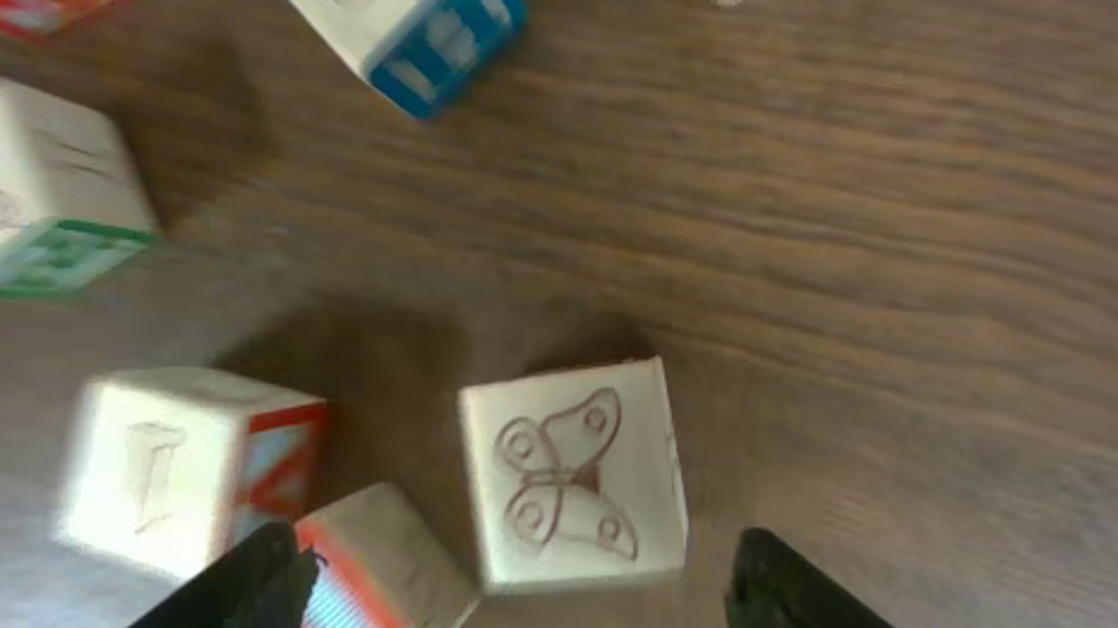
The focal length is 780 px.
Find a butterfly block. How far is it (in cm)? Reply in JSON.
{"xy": [569, 430], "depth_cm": 11.5}
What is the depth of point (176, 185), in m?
0.17
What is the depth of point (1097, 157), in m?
0.13
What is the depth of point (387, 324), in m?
0.16
